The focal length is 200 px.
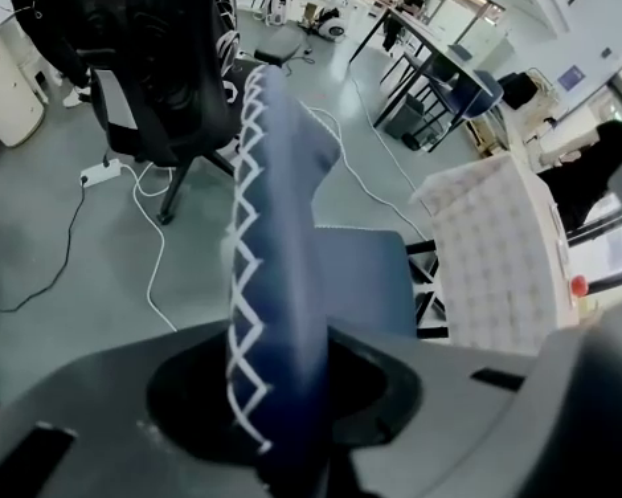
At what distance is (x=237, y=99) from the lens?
0.453 meters

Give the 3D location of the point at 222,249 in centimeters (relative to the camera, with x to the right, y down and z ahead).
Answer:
(-36.7, 0.9, 78.6)

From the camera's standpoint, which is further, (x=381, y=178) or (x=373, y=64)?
(x=373, y=64)

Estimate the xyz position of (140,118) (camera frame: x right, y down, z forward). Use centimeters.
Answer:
(-37.1, -28.0, 28.3)

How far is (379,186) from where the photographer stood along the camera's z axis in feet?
3.940

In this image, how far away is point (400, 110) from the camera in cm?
119.6

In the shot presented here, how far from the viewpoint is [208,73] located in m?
0.266

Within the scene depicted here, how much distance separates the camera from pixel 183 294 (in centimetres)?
69.1

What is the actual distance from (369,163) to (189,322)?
4.349 ft

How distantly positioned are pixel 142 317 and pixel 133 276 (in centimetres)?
17.0

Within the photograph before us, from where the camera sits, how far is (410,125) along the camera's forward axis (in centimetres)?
125.6

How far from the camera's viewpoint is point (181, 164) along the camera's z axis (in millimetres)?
450

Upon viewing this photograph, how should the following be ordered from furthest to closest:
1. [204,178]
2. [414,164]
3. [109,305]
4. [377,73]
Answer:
[377,73] → [414,164] → [204,178] → [109,305]

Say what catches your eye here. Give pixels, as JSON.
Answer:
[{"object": "backrest", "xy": [278, 211]}]

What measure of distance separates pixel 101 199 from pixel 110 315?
531 mm

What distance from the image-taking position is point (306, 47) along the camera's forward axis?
4.787 feet

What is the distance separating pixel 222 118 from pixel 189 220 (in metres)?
0.532
